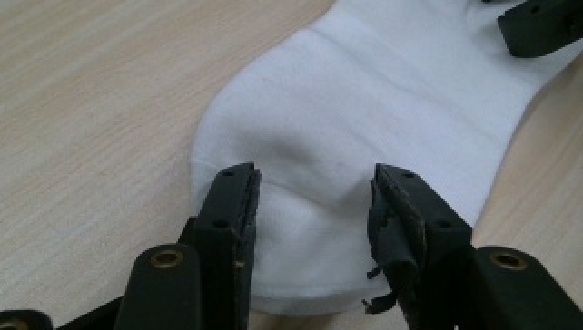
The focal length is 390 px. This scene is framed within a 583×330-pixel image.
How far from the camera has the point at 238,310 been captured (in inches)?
2.79

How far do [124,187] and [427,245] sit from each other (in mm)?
85

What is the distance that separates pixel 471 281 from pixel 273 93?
0.07m

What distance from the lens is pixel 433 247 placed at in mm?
69

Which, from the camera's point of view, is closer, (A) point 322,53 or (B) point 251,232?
(B) point 251,232

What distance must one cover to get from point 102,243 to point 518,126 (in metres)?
0.15

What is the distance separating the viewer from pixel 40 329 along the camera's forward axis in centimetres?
5.3

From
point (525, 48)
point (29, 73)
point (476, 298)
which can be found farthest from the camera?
point (525, 48)

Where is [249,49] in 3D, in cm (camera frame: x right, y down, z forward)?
(-1.6, -4.3, 14.7)

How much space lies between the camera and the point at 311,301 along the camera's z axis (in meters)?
0.09

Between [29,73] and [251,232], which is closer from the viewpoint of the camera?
[251,232]

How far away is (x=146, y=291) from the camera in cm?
5.9

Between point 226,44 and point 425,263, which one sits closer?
point 425,263

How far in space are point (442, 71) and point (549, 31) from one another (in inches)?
1.62

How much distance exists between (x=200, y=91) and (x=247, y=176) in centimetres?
5.7

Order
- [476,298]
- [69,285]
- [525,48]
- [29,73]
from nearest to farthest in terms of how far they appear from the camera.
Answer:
[476,298]
[69,285]
[29,73]
[525,48]

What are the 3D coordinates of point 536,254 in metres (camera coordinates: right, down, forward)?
(0.077, 0.028, 0.125)

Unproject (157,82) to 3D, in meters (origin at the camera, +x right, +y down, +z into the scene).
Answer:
(-0.046, -0.028, 0.133)

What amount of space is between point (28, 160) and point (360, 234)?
0.10 meters

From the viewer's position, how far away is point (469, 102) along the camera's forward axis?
144mm

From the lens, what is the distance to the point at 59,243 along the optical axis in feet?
0.33

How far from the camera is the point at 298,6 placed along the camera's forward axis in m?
0.16

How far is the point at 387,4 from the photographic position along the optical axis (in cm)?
16.3
